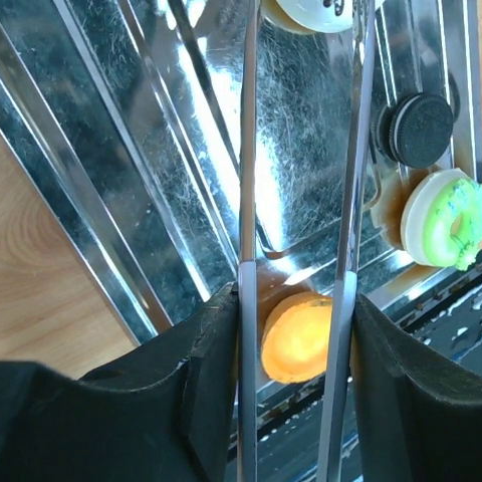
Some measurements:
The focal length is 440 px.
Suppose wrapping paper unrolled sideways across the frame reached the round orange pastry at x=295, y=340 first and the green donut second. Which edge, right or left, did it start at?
left
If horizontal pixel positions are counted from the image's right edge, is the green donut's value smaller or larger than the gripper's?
smaller
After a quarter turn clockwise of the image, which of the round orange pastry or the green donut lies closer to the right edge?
the green donut
